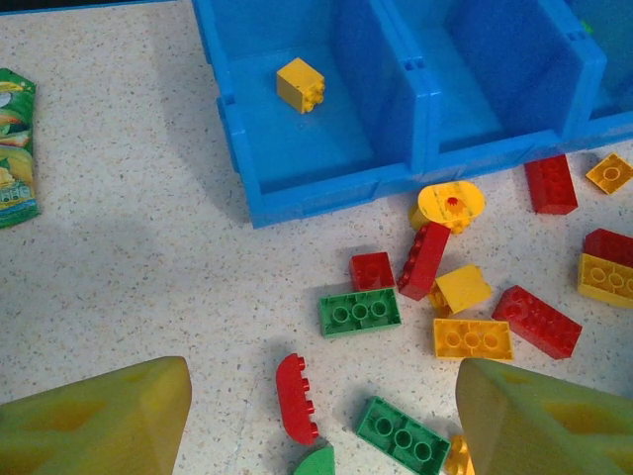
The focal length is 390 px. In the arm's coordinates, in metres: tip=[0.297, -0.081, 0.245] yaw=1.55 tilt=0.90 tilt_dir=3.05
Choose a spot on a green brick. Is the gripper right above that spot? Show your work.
Green brick: pixel (411, 444)
Going straight down, the gripper lands at: (297, 400)
Offset right in the picture ≈ 0.086 m
Offset up in the picture ≈ -0.029 m
Picture right, in the arm's axes = (cos(yaw), sin(yaw)) = (cos(1.55), sin(1.55)) = (0.021, 1.000)
Picture up, in the arm's axes = (-sin(yaw), cos(yaw)) = (-1.000, 0.021)
Move = offset right × picture right + offset up × picture up = 0.086 × (0.021, 1.000) + (-0.029) × (-1.000, 0.021) = (0.031, 0.085) m
Goal = tip + move = (0.297, -0.081) + (0.031, 0.085) = (0.328, 0.004) m
Distance to move = √(0.031² + 0.085²) = 0.090 m
Lined up (within 0.02 m)? 0.090 ≥ 0.02, so no
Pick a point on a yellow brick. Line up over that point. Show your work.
Yellow brick: pixel (300, 83)
Going straight down, the gripper lands at: (297, 400)
Offset right in the picture ≈ -0.006 m
Offset up in the picture ≈ 0.296 m
Picture right, in the arm's axes = (cos(yaw), sin(yaw)) = (cos(1.55), sin(1.55)) = (0.021, 1.000)
Picture up, in the arm's axes = (-sin(yaw), cos(yaw)) = (-1.000, 0.021)
Move = offset right × picture right + offset up × picture up = -0.006 × (0.021, 1.000) + 0.296 × (-1.000, 0.021) = (-0.296, 0.000) m
Goal = tip + move = (0.297, -0.081) + (-0.296, 0.000) = (0.001, -0.081) m
Distance to move = √((-0.296)² + 0.000²) = 0.296 m
Lined up before the move (within 0.02 m)? 0.296 ≥ 0.02, so no
